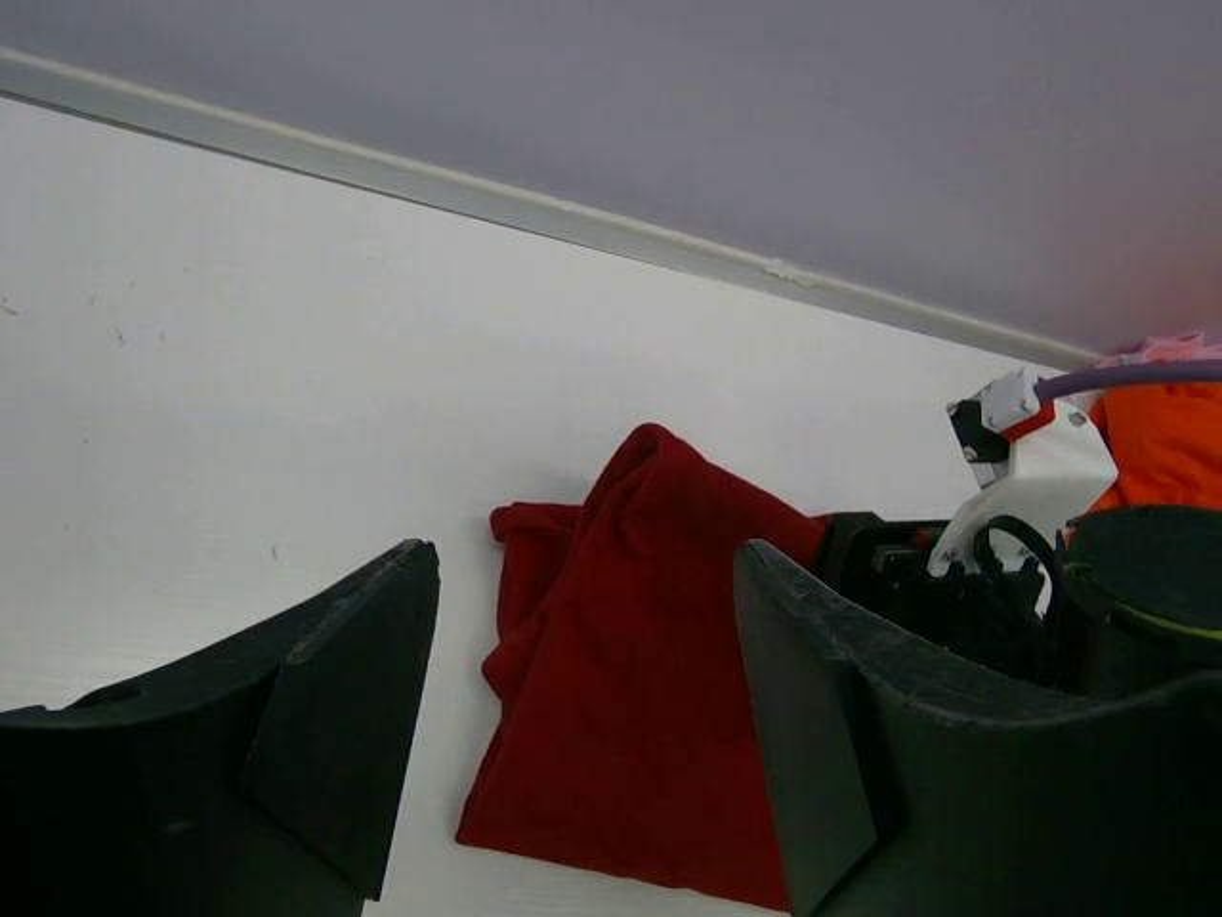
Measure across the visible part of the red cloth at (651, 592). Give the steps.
True size ≈ 23.3 cm
Edge pixels: (622, 875), (668, 432)
Size in pixels = √((668 - 622)² + (875 - 432)²) = 445 px
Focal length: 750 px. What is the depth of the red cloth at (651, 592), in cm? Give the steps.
Distance = focal length · true size / size in pixels = 750 · 23.3 / 445 = 39.3 cm
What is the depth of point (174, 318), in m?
0.408
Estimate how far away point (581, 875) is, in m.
0.375
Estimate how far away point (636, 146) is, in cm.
49.1
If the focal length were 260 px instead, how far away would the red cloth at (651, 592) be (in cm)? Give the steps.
Distance = focal length · true size / size in pixels = 260 · 23.3 / 445 = 13.6 cm
